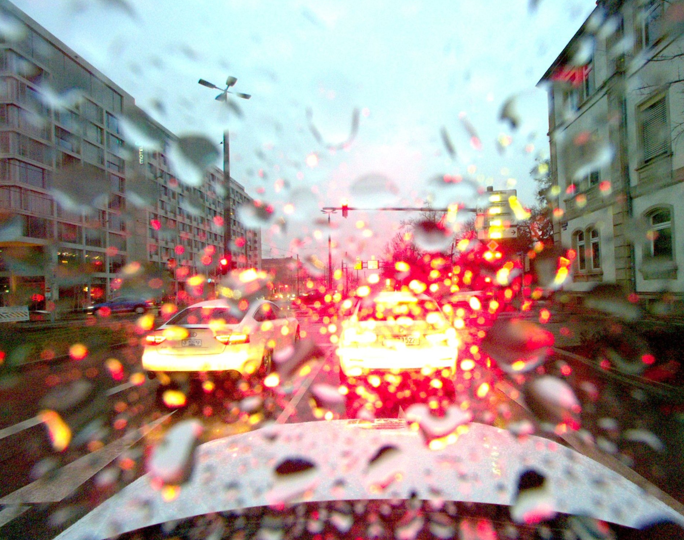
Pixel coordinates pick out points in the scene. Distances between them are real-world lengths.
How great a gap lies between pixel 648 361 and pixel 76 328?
21779mm

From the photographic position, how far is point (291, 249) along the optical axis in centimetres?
4994

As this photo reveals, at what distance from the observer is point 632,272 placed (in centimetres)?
1222

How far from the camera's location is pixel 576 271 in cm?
1587

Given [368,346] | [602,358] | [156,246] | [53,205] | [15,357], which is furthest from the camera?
[156,246]

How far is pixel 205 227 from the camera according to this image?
272ft

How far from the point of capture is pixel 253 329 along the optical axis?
5742 mm

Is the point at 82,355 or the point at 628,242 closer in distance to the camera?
the point at 82,355

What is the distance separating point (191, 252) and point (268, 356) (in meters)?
76.8

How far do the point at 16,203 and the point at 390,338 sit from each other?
5506 cm

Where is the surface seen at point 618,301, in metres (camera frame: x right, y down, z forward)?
(10.74, 1.22, 12.74)

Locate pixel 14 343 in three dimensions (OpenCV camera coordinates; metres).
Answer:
(-10.82, 2.44, 12.55)

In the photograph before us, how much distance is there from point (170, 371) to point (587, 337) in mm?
8254

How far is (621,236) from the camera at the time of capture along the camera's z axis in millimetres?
12612

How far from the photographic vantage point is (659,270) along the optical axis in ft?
36.5

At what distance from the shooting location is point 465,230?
16.2 m

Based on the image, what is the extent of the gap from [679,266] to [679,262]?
4.0 inches

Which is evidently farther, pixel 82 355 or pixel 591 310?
pixel 591 310

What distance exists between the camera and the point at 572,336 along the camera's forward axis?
29.1 ft

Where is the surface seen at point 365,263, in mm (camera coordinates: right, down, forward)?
(4794, -1138, 69477)

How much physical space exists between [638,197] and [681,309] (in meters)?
4.25

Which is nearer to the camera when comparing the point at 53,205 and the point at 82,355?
the point at 82,355

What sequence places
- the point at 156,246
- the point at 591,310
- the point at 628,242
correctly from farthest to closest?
1. the point at 156,246
2. the point at 591,310
3. the point at 628,242
